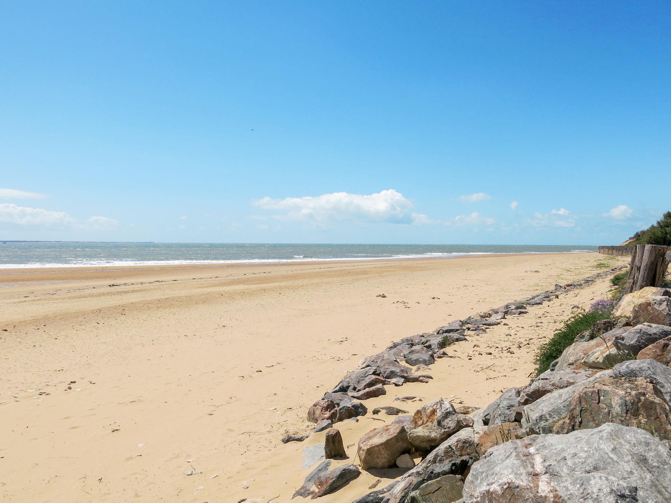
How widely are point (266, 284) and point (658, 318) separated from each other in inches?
861

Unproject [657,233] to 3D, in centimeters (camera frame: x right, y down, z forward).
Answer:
(2114, -117, 2647)

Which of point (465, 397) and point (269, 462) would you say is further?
point (465, 397)

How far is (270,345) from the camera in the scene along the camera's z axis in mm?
10578

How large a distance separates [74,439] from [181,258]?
5999cm

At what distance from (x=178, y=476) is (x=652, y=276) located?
8771mm

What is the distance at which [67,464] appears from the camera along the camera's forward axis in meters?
5.41

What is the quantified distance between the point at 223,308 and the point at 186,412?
33.8 feet

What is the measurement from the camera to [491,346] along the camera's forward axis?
821 centimetres

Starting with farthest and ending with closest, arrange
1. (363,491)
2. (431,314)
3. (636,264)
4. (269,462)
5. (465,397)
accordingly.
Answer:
1. (431,314)
2. (636,264)
3. (465,397)
4. (269,462)
5. (363,491)

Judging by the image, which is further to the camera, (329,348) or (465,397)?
(329,348)

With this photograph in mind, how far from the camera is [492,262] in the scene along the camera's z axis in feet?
149

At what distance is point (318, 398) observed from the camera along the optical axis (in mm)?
6867

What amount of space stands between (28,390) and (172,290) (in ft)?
51.2

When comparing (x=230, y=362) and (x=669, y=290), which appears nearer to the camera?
(x=669, y=290)

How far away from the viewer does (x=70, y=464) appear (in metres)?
5.41

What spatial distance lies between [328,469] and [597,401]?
2569 millimetres

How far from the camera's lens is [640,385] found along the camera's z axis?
2.80 metres

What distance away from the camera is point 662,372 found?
9.59 ft

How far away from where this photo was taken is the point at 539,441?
7.89 ft

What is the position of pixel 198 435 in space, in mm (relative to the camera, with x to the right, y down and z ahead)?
(-2006, 2693, 5910)

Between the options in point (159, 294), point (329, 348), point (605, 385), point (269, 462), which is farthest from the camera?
point (159, 294)

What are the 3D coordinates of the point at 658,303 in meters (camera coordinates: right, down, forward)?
(4.28, 0.68, 5.34)
